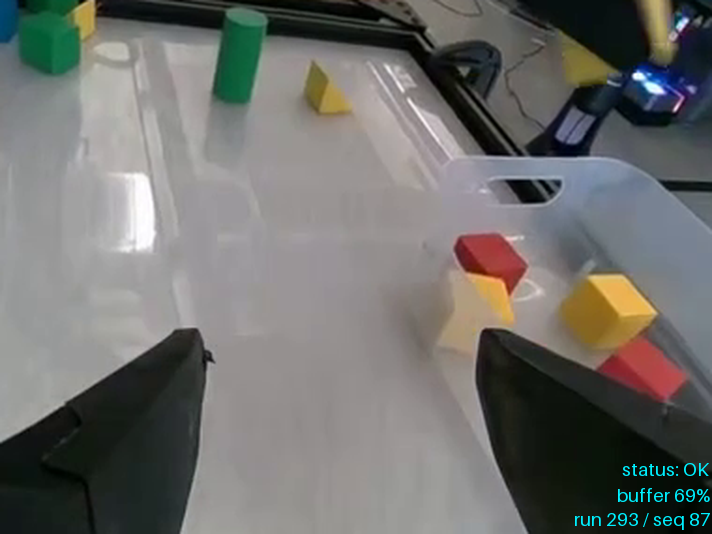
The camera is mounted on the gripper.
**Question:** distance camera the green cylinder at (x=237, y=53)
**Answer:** about 43.4 cm

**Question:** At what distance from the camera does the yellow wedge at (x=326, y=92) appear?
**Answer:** about 47.3 cm

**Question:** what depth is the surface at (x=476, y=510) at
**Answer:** about 27.6 cm

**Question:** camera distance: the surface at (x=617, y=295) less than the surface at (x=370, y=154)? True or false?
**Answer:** true

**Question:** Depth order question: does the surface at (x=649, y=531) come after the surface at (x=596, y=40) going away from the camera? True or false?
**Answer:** false

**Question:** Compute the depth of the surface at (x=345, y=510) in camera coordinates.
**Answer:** about 25.5 cm

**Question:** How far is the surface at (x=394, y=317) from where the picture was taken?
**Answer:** about 34.5 cm

